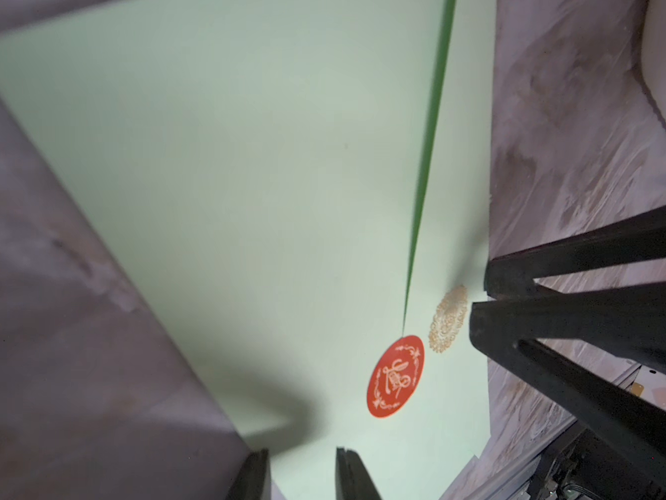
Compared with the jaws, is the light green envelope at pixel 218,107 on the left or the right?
Left

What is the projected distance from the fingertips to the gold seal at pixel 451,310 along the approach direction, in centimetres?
Approx. 4.8 centimetres

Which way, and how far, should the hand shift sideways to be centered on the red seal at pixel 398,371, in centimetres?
3.4 centimetres right

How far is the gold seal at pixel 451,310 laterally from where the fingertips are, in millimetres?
57 millimetres right

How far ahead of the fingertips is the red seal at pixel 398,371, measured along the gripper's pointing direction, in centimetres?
Approx. 3.2 centimetres

